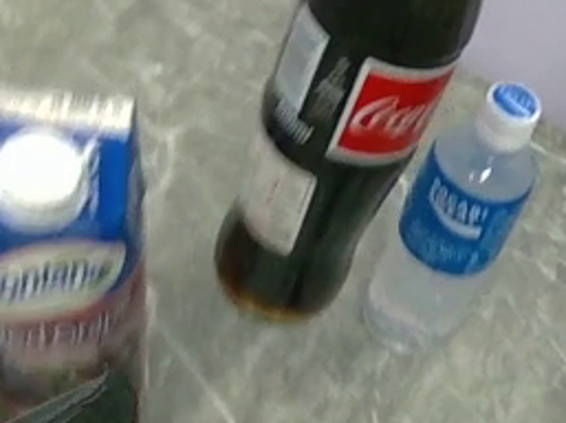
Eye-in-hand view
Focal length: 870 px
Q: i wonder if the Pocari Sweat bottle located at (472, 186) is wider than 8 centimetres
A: no
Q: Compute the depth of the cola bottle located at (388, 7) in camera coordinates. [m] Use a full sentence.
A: From where the picture was taken, the cola bottle located at (388, 7) is about 0.276 metres away.
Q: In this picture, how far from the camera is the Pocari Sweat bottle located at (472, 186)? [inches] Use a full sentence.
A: The distance between the lens and the Pocari Sweat bottle located at (472, 186) is 18.2 inches.
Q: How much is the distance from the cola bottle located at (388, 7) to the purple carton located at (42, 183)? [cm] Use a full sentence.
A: The vector from the cola bottle located at (388, 7) to the purple carton located at (42, 183) has a length of 13.5 centimetres.
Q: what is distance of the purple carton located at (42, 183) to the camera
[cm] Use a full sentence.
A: The purple carton located at (42, 183) appears at a camera distance of 30.1 centimetres.
